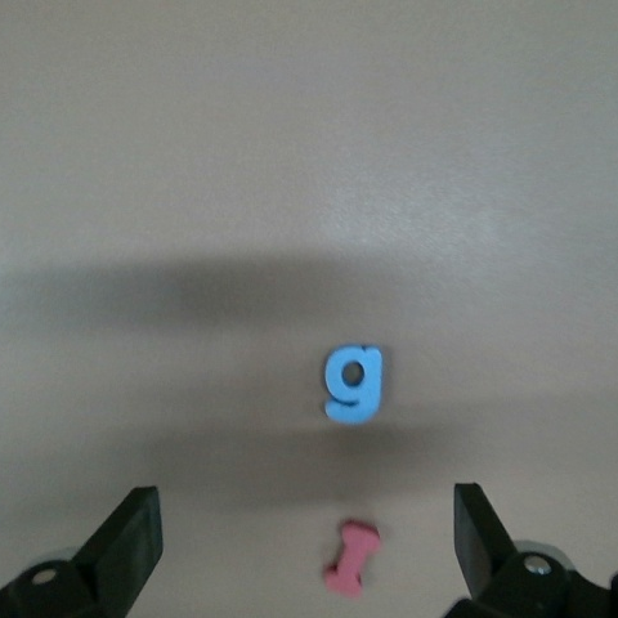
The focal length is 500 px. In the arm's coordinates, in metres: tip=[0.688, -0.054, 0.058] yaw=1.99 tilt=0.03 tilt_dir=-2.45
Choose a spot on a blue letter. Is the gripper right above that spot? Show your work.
Blue letter: pixel (354, 404)
Spot straight below the gripper: (316, 433)
Gap right in the image ≈ 0.016 m
Gap up in the image ≈ 0.014 m
Image right, in the arm's axes = (cos(yaw), sin(yaw)) = (cos(1.99), sin(1.99)) = (-0.407, 0.913)
Image up, in the arm's axes = (-sin(yaw), cos(yaw)) = (-0.913, -0.407)
Move = gap right × image right + gap up × image up = 0.016 × (-0.407, 0.913) + 0.014 × (-0.913, -0.407) = (-0.019, 0.009) m
Goal = tip + move = (0.688, -0.054) + (-0.019, 0.009) = (0.669, -0.045) m
Length of the move = √((-0.019)² + 0.009²) = 0.021 m
Lined up (within 0.02 m)? 0.021 ≥ 0.02, so no
